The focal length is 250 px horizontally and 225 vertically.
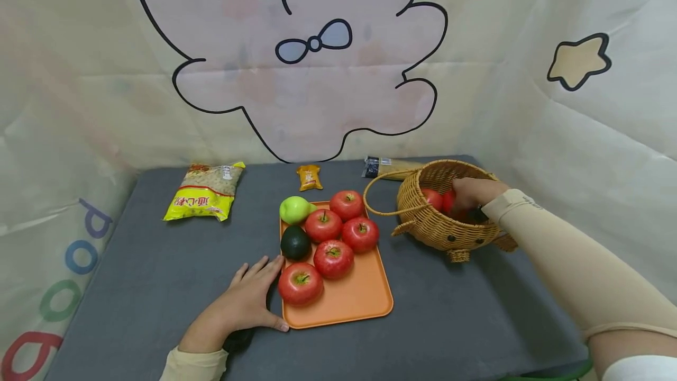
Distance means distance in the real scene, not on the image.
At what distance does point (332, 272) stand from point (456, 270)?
0.293m

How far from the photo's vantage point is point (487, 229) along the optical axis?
48.1 cm

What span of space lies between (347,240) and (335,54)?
1.447 ft

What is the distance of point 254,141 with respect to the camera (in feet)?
2.220

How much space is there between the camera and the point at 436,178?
2.200 feet

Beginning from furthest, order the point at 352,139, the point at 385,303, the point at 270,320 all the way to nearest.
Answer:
the point at 352,139, the point at 385,303, the point at 270,320

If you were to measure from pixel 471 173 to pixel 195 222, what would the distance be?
0.684 m

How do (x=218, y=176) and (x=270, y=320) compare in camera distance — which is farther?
(x=218, y=176)

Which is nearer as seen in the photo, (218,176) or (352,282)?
(352,282)

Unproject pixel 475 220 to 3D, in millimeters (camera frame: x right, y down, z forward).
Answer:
(294, 65, 517)

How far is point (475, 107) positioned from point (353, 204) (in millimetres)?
465

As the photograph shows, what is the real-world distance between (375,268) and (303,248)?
165mm

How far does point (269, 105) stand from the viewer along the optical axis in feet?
2.013

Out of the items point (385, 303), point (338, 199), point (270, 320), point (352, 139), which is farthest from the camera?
point (352, 139)

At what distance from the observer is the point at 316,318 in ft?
1.511

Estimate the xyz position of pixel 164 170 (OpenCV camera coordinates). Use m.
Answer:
(-0.500, -0.070, 0.719)

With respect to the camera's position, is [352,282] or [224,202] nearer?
[352,282]

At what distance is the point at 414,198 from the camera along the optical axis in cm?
52.6

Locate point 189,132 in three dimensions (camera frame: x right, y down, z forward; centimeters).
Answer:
(-37.0, -16.9, 62.3)

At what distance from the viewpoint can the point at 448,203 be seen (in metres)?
0.597

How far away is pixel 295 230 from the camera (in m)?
0.544

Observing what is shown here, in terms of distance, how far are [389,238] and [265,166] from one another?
0.414 m

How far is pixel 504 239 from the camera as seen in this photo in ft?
1.721
